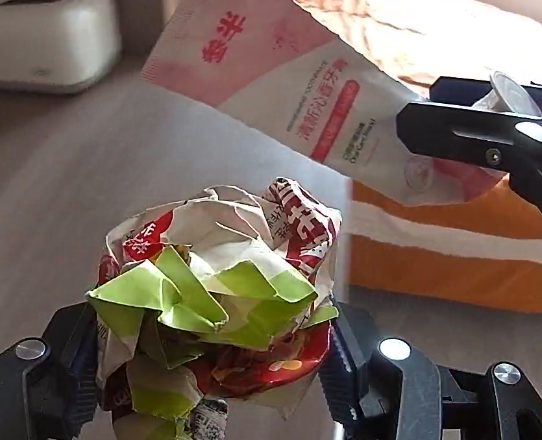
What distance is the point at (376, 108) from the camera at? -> about 14.6 centimetres
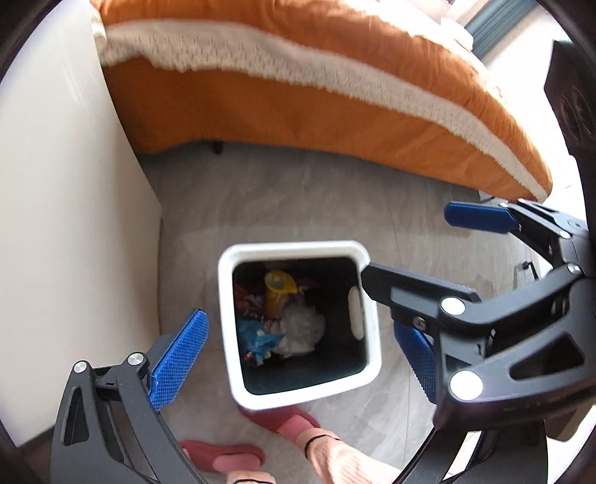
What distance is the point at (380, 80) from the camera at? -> about 32.1 centimetres
